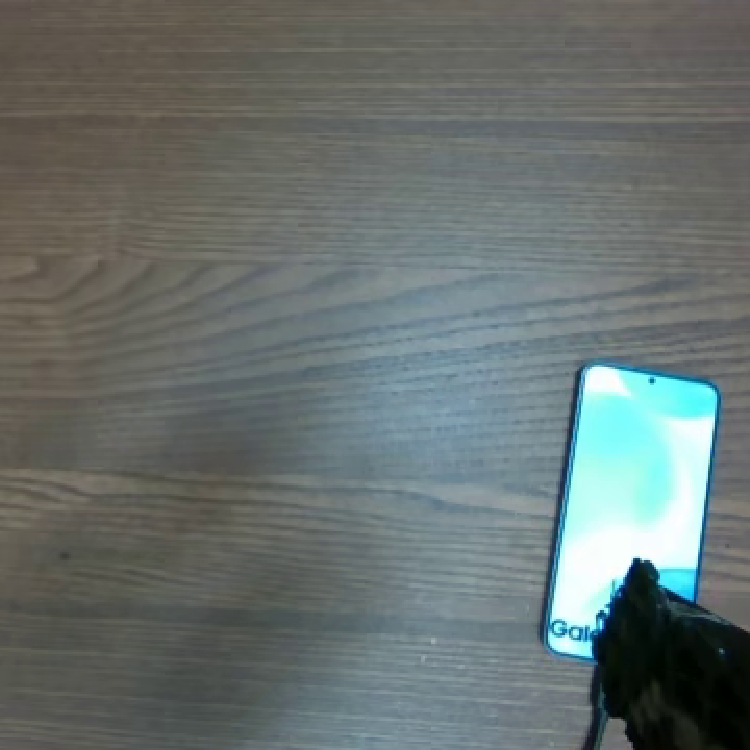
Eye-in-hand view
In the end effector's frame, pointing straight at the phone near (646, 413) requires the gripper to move down.
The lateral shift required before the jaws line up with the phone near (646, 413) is 188 mm right.
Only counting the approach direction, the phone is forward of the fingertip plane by 249 mm.
